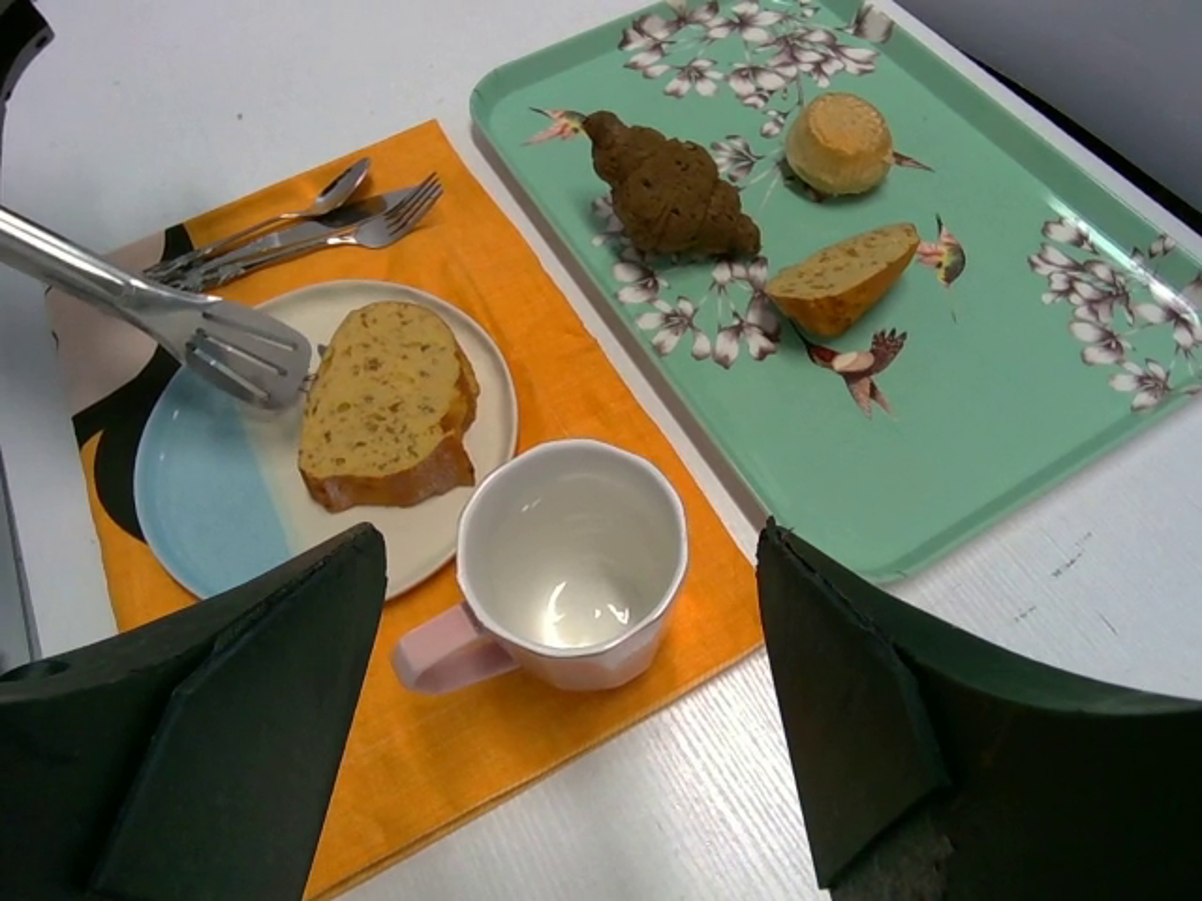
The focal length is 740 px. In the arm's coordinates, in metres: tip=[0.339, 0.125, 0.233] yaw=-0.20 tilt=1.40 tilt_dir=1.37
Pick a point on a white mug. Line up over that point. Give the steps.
White mug: at (573, 534)
Spot straight below the gripper: (598, 726)
Gap right in the image ≈ -0.010 m
Gap up in the image ≈ 0.074 m
Image right, in the arm's axes = (cos(yaw), sin(yaw)) = (cos(-0.20), sin(-0.20)) = (0.980, -0.199)
Image up, in the arm's axes = (-sin(yaw), cos(yaw)) = (0.199, 0.980)
Move = gap right × image right + gap up × image up = -0.010 × (0.980, -0.199) + 0.074 × (0.199, 0.980) = (0.005, 0.075) m
Goal = tip + move = (0.339, 0.125) + (0.005, 0.075) = (0.344, 0.200) m
Length of the move = √(0.005² + 0.075²) = 0.075 m
Lined up to begin with (within 0.02 m)? 0.075 ≥ 0.02, so no
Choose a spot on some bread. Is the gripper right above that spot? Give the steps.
Bread: at (389, 412)
Spot straight below the gripper: (598, 726)
Gap right in the image ≈ -0.110 m
Gap up in the image ≈ 0.153 m
Image right, in the arm's axes = (cos(yaw), sin(yaw)) = (cos(-0.20), sin(-0.20)) = (0.980, -0.199)
Image up, in the arm's axes = (-sin(yaw), cos(yaw)) = (0.199, 0.980)
Move = gap right × image right + gap up × image up = -0.110 × (0.980, -0.199) + 0.153 × (0.199, 0.980) = (-0.077, 0.172) m
Goal = tip + move = (0.339, 0.125) + (-0.077, 0.172) = (0.262, 0.297) m
Length of the move = √((-0.077)² + 0.172²) = 0.188 m
Lined up (within 0.02 m)? 0.188 ≥ 0.02, so no
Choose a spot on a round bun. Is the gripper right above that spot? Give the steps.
Round bun: at (840, 141)
Spot straight below the gripper: (598, 726)
Gap right in the image ≈ 0.148 m
Gap up in the image ≈ 0.335 m
Image right, in the arm's axes = (cos(yaw), sin(yaw)) = (cos(-0.20), sin(-0.20)) = (0.980, -0.199)
Image up, in the arm's axes = (-sin(yaw), cos(yaw)) = (0.199, 0.980)
Move = gap right × image right + gap up × image up = 0.148 × (0.980, -0.199) + 0.335 × (0.199, 0.980) = (0.212, 0.299) m
Goal = tip + move = (0.339, 0.125) + (0.212, 0.299) = (0.551, 0.424) m
Length of the move = √(0.212² + 0.299²) = 0.367 m
Lined up (within 0.02 m)? 0.367 ≥ 0.02, so no
